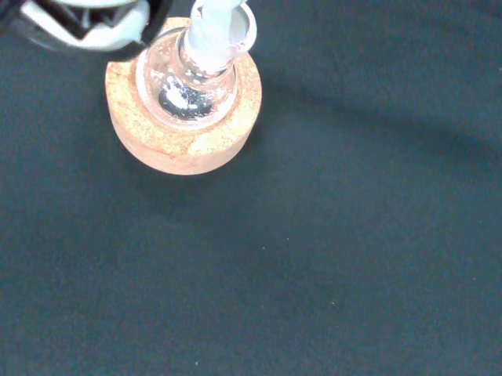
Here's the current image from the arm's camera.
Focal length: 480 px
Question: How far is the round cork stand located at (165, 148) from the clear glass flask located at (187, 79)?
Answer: It comes to 3.5 cm.

